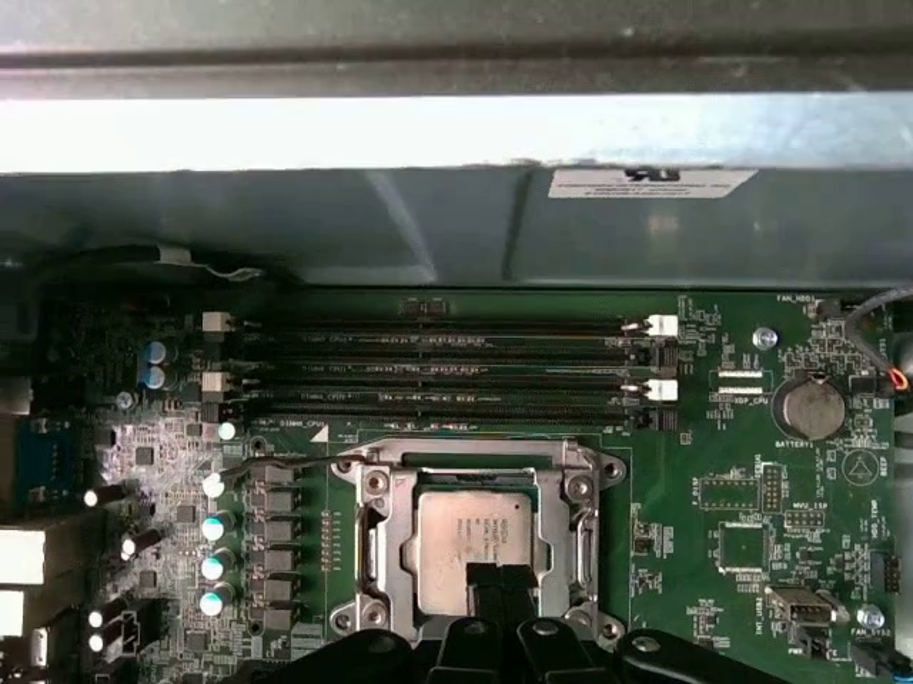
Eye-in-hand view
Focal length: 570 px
To slide the coin battery at [811, 411] to the horizontal centre of the photo, which way should it move, left or right?

left

After a pan to centre the coin battery at [811, 411] that goes twice as far as needed, on which side of centre does the coin battery at [811, 411] end up, right or left?

left

